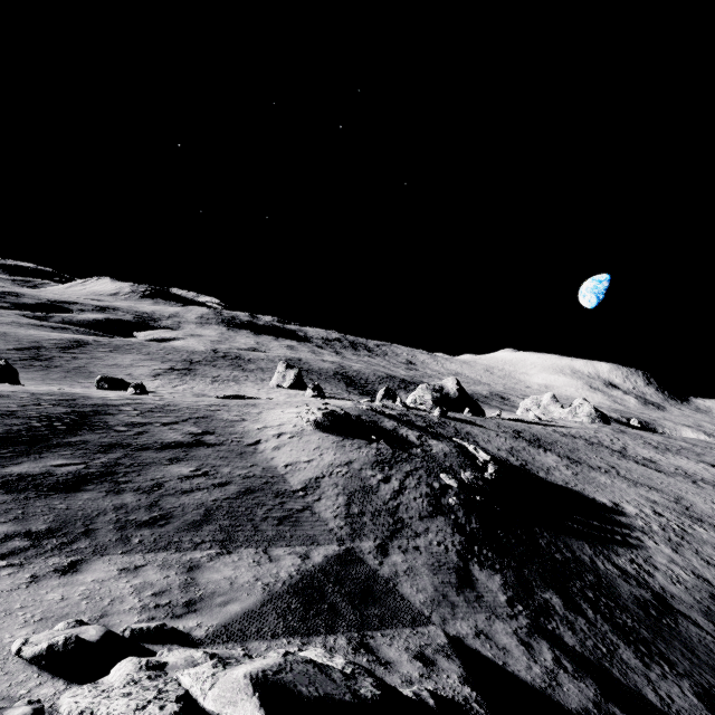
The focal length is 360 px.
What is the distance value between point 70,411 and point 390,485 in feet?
49.9

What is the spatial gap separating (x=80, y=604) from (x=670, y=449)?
8336 cm

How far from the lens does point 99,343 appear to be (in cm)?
6962

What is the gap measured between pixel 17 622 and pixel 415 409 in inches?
1755

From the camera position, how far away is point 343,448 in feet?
66.0

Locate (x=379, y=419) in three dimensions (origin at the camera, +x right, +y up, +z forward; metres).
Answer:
(1.80, -5.13, 29.56)

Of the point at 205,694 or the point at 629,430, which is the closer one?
the point at 205,694

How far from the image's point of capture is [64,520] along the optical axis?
836cm

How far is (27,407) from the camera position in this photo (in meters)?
15.6

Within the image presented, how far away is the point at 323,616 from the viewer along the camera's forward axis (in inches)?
279

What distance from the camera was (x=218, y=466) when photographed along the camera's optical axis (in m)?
14.4

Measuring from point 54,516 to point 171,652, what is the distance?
6.56 m

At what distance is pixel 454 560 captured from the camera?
42.1ft

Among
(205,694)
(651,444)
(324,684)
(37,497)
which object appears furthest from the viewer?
(651,444)

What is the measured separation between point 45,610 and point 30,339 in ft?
248

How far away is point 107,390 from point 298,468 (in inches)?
1188

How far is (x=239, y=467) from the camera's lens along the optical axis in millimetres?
14914

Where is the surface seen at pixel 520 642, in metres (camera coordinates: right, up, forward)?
(4.05, -7.10, 8.90)

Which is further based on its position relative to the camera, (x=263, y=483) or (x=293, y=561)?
(x=263, y=483)

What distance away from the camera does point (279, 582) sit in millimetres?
7660

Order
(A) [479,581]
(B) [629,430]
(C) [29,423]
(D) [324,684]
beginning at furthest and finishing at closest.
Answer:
1. (B) [629,430]
2. (C) [29,423]
3. (A) [479,581]
4. (D) [324,684]

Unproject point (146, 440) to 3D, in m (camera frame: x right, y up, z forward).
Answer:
(-8.90, -3.52, 15.11)
